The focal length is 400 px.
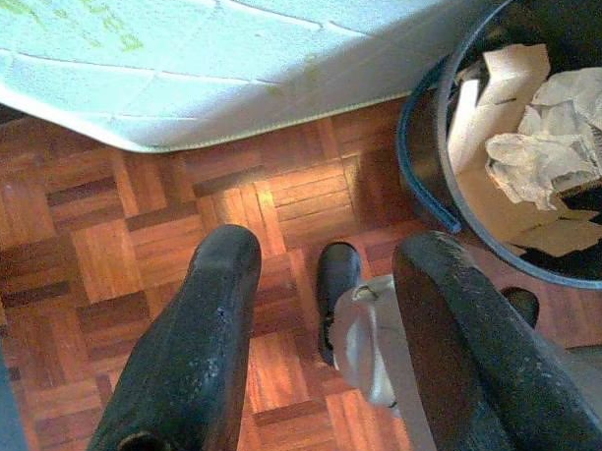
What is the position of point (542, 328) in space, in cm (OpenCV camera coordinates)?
(40.9, 17.5, 66.6)

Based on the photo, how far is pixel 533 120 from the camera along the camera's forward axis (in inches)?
18.18

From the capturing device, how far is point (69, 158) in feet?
2.162

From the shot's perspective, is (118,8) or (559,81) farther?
(559,81)

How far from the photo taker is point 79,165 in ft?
2.160

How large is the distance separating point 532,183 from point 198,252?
49.5cm

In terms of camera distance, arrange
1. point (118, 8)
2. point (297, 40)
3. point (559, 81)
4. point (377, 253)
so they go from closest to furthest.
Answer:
point (118, 8) < point (297, 40) < point (559, 81) < point (377, 253)

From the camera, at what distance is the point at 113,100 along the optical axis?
365 mm

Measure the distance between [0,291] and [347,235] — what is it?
0.602 m

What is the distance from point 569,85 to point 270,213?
43.1 centimetres

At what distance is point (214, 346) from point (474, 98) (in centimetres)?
44.4

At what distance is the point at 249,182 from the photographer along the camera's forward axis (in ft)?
2.138

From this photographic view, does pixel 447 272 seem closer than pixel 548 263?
Yes

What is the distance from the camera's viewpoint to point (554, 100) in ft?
1.458

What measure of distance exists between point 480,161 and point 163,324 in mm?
505

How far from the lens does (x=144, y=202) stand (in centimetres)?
65.5

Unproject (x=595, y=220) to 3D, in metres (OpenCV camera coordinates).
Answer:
(0.351, -0.006, 0.469)

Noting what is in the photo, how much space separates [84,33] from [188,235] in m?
0.428

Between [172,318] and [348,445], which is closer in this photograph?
[172,318]

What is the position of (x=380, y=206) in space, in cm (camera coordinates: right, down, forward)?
(12.8, -3.0, 64.7)

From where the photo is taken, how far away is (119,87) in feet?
1.121

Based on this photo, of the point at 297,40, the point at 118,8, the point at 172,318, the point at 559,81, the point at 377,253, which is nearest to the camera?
the point at 172,318

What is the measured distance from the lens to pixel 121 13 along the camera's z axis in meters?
0.243
